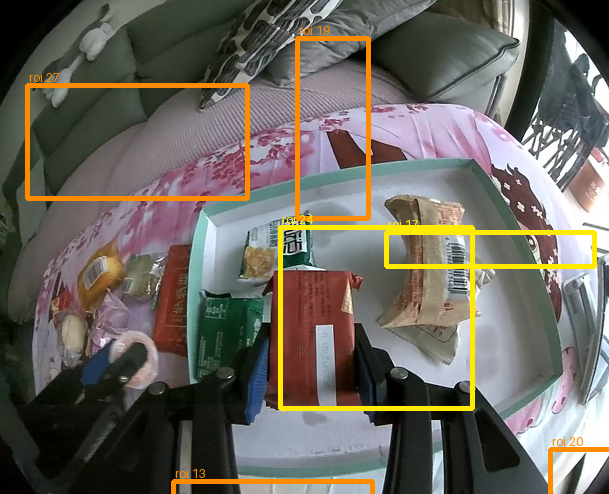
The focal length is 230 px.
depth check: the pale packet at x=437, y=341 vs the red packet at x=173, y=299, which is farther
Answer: the red packet
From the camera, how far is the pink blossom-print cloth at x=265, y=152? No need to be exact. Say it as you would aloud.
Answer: twenty-seven centimetres
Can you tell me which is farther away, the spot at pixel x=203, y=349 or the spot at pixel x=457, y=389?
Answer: the spot at pixel x=203, y=349
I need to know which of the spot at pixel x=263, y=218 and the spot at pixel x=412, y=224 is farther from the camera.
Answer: the spot at pixel x=263, y=218
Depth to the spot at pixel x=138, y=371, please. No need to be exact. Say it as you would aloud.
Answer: thirteen centimetres
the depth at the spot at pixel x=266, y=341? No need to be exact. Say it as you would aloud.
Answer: ten centimetres
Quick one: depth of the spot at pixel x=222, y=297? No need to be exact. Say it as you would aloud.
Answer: seventeen centimetres
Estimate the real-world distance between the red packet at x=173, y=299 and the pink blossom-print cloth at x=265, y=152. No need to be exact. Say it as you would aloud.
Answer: twenty-one centimetres
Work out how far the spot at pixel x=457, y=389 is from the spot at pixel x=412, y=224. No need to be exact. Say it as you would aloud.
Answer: ten centimetres
